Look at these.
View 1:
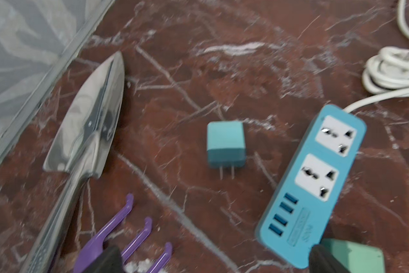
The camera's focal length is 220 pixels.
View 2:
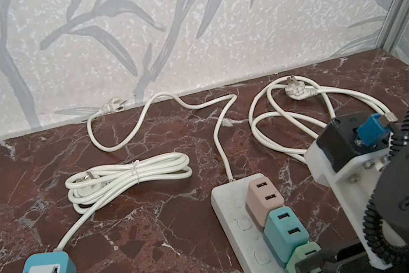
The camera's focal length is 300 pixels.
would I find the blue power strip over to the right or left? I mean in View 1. right
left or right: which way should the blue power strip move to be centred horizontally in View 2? right
